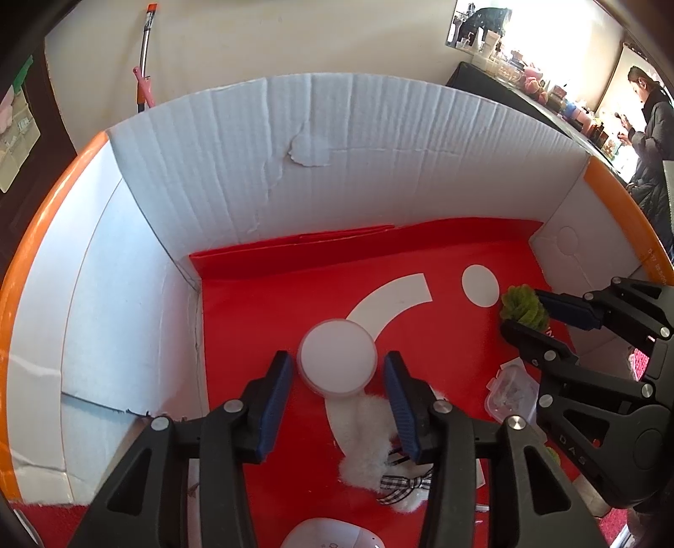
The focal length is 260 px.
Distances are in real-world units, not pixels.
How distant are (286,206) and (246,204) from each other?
0.063 feet

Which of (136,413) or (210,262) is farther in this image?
(210,262)

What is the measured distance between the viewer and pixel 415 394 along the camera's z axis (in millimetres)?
85

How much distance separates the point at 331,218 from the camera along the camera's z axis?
0.423ft

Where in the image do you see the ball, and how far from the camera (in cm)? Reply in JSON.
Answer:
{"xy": [522, 305], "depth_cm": 12.5}

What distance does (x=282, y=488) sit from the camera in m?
0.095

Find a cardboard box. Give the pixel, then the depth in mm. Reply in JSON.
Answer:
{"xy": [320, 168], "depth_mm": 104}

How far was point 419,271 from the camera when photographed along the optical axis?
0.517 ft

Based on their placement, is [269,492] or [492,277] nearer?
[269,492]

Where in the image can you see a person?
(653, 126)

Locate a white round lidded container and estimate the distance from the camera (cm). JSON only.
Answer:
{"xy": [337, 362], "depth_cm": 11.5}

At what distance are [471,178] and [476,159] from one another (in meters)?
0.013

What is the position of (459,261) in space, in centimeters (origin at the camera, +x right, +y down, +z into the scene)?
(8.3, -2.1, 16.3)

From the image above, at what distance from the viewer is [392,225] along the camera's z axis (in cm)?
14.2

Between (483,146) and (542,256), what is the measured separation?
127 mm

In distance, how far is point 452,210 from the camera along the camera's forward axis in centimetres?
14.0

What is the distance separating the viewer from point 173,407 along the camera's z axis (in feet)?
0.283

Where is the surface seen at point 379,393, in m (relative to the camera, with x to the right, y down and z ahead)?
(0.020, 0.048, 0.115)

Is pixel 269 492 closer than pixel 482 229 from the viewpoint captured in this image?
Yes

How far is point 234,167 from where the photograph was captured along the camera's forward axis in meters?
0.092

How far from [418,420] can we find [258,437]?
0.165 feet
